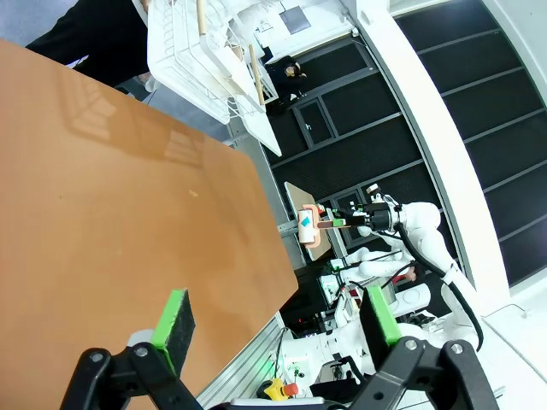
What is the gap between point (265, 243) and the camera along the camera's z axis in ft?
3.35

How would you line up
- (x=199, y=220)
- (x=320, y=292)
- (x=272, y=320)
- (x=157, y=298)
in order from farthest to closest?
(x=320, y=292) > (x=272, y=320) > (x=199, y=220) > (x=157, y=298)

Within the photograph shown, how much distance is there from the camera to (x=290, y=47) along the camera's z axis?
141.59 inches

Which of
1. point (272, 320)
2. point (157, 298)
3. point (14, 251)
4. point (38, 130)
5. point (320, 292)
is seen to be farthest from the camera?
point (320, 292)

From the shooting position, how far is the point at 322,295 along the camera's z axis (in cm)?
205.7

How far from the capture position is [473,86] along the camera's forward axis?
294.8 cm

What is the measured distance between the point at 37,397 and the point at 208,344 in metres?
0.35

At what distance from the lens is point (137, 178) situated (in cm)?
50.8

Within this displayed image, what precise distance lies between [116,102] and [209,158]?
1.155 feet

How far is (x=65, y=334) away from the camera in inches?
10.55

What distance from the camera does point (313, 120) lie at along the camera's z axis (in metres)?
3.63

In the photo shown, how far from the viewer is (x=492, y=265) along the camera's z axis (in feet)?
9.26

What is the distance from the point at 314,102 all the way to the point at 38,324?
3755mm

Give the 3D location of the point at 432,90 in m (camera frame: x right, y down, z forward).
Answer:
(1.820, -1.371, 3.053)

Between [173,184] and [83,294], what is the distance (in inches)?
13.41

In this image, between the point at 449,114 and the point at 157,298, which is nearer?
the point at 157,298

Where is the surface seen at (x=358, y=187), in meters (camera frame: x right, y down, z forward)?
(0.983, -0.255, 3.481)

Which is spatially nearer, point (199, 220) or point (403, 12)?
point (199, 220)

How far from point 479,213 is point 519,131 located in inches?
46.58

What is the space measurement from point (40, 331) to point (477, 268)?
12.039 ft

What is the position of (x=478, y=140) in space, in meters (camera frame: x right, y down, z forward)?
(2.343, -0.790, 2.946)

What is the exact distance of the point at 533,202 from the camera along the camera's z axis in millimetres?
2734
